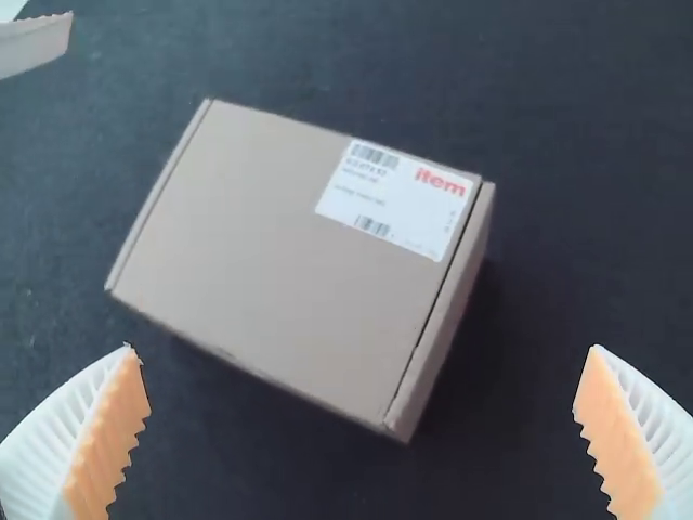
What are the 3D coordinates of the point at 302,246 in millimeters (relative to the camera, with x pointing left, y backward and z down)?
(25, -290, -13)

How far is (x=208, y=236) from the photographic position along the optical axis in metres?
0.301

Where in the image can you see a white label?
(396, 202)

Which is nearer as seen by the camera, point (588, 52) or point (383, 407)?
point (383, 407)

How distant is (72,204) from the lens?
0.439 m

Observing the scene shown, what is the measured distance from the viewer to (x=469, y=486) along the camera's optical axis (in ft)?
1.058

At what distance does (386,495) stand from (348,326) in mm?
121

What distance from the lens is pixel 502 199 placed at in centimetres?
38.0

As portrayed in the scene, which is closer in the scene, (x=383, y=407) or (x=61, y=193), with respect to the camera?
(x=383, y=407)

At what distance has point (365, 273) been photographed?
0.919 ft

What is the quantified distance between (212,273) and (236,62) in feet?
0.785

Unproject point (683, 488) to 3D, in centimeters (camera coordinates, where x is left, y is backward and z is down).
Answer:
(-5.9, -8.4, 3.9)

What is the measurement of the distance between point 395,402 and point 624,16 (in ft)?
1.266

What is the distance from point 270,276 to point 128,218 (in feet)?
0.632

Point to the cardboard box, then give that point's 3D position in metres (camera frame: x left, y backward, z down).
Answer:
(271, 283), at (0.040, -0.287, 0.005)

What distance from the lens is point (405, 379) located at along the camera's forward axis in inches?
10.30

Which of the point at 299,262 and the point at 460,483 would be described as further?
the point at 460,483

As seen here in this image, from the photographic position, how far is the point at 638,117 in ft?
1.264

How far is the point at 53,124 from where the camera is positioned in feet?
1.561
